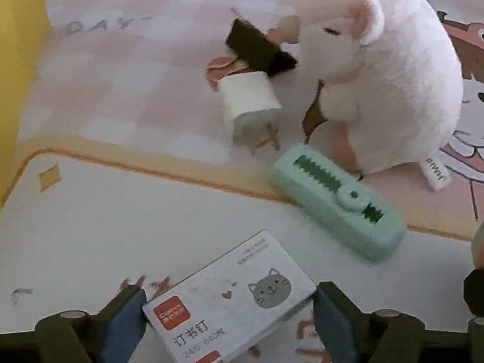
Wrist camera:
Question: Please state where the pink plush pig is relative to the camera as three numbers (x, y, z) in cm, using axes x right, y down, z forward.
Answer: (6.6, -4.2, 18.9)

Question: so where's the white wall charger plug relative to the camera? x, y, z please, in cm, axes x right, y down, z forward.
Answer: (0.8, -3.5, 22.0)

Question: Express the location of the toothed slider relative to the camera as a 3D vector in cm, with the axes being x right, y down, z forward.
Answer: (4.7, 1.0, 19.9)

